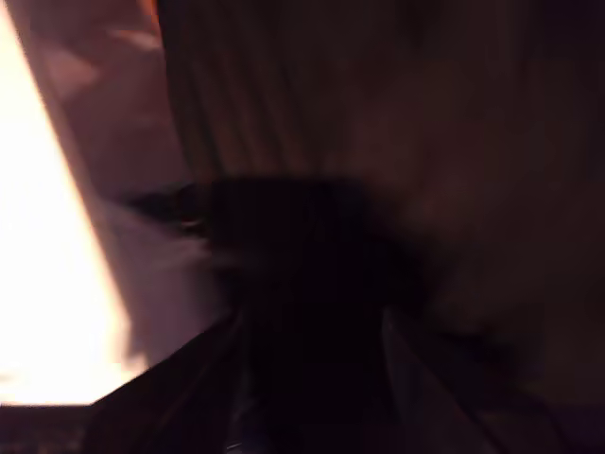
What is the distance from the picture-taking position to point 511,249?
0.215 m

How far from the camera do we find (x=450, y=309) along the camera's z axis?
0.220 metres

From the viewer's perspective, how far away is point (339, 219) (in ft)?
0.769

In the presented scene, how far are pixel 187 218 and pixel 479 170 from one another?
0.534ft

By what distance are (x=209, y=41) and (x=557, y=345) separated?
247mm

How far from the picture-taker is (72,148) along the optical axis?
0.857ft

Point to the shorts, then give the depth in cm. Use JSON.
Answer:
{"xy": [378, 113], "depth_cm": 23.3}

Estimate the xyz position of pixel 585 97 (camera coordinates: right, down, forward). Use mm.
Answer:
(136, -63, 211)

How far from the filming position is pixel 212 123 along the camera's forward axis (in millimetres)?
250

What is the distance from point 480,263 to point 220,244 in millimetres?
141

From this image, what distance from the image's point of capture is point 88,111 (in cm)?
26.2

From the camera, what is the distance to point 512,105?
0.713ft

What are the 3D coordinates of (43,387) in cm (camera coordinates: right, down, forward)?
(-15.1, 9.2, 24.6)

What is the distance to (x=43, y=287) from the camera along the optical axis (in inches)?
9.96

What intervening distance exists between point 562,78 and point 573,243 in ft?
0.268
